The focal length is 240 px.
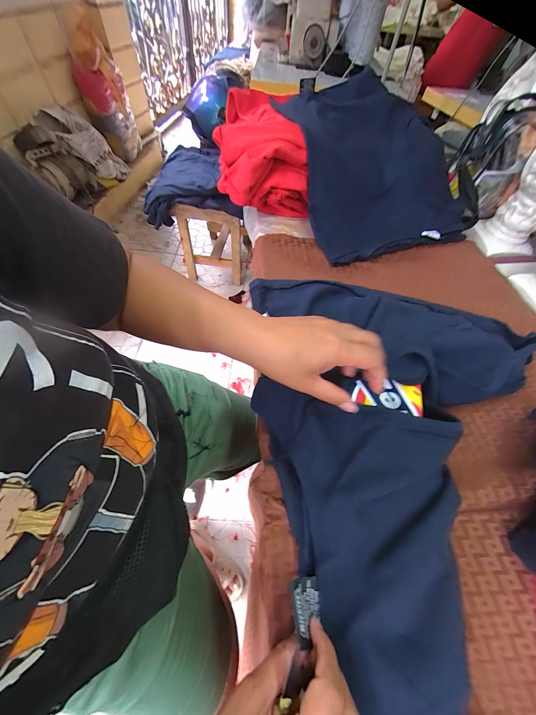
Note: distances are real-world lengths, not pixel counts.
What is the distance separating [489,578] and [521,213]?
2.293 ft

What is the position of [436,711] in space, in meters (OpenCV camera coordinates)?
(0.121, 0.254, 0.172)

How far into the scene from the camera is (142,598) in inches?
9.28

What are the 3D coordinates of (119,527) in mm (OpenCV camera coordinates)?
(-129, 148, 208)

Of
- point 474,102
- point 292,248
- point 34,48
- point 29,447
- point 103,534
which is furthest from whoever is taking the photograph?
point 34,48

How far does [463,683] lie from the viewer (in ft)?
0.62

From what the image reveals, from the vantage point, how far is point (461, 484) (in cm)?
27.6

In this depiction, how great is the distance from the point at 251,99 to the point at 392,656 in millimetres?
960

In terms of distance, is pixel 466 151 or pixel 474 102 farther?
pixel 474 102

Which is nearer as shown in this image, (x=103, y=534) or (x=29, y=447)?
(x=29, y=447)

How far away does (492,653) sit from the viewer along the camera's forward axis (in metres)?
0.23

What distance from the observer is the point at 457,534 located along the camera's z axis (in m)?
0.27

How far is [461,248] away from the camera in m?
0.51

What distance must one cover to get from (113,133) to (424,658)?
2.31 m

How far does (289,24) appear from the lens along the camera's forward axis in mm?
902

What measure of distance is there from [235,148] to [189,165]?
64.8cm

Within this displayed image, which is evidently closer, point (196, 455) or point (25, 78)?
point (196, 455)

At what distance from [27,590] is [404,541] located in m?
0.28

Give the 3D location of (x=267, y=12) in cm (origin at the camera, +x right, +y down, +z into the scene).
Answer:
(-0.2, -151.4, 105.2)

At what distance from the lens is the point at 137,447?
23.4 centimetres

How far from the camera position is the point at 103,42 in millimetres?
1309

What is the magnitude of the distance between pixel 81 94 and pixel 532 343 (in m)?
2.23

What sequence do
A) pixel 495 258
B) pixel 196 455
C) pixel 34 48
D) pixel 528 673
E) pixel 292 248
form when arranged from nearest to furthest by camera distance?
pixel 528 673 < pixel 196 455 < pixel 292 248 < pixel 495 258 < pixel 34 48
